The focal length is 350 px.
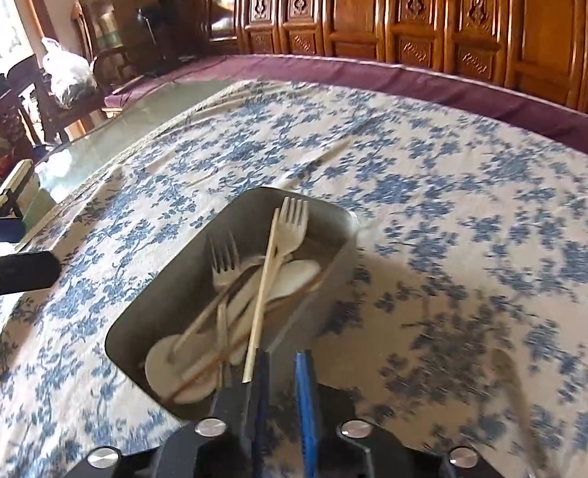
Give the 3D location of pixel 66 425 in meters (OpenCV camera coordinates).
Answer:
(-0.200, 0.158, 0.222)

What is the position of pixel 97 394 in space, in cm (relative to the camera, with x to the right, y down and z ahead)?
(-17.2, 13.1, 24.5)

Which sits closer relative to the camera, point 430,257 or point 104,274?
point 430,257

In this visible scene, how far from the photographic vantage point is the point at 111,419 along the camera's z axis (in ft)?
0.743

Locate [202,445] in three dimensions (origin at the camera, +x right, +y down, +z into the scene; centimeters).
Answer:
(-2.1, 4.6, 6.6)

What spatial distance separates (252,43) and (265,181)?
1321 mm

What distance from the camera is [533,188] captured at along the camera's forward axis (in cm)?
36.2

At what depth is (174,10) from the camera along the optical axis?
1544 mm

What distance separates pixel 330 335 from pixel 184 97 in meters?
0.708

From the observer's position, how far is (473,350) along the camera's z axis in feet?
0.765

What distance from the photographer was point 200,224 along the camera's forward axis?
15.26 inches

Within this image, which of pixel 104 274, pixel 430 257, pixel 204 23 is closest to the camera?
pixel 430 257

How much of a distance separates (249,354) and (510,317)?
0.216 meters

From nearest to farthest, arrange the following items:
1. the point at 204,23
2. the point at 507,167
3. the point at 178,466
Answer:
the point at 178,466, the point at 507,167, the point at 204,23

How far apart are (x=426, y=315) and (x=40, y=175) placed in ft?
2.686

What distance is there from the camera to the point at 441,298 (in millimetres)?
272

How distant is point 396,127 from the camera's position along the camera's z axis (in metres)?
0.494

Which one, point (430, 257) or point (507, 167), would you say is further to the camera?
point (507, 167)

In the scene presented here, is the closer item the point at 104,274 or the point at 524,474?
the point at 524,474

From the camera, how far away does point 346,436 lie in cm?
7.2

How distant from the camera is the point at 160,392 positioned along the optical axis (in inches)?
8.38

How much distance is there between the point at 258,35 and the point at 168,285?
1.484 metres

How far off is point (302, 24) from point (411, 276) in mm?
1334
